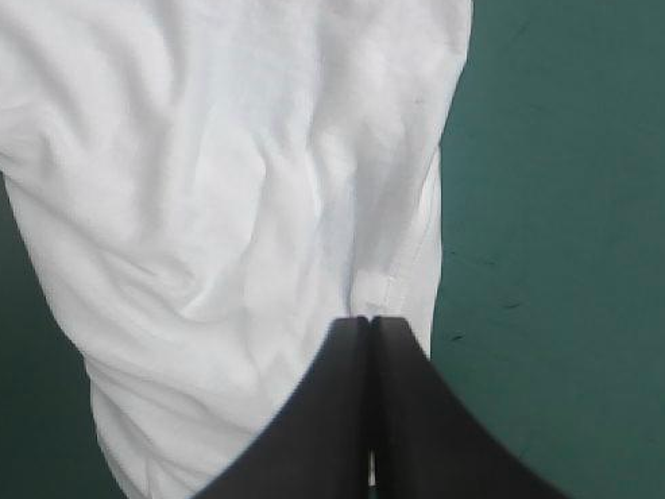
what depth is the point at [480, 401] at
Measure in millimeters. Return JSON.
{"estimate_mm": 331}
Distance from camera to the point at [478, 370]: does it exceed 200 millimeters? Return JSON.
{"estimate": true}
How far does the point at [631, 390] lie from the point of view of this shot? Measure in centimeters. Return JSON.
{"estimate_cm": 32.7}
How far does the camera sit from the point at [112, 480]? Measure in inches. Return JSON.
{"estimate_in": 13.1}
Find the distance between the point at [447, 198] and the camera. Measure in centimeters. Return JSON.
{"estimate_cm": 34.1}
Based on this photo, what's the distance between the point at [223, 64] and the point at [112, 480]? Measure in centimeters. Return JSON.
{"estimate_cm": 21.1}
